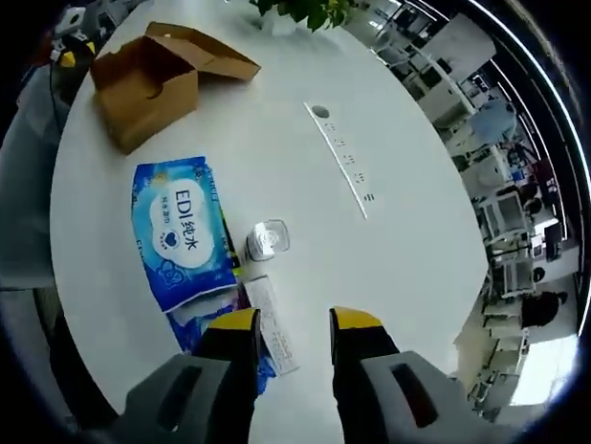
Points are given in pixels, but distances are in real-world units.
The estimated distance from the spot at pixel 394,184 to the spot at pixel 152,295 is 49.0 cm.
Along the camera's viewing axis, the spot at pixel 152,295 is 20.4 cm out.
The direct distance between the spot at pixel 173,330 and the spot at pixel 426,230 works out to 52.3 cm.
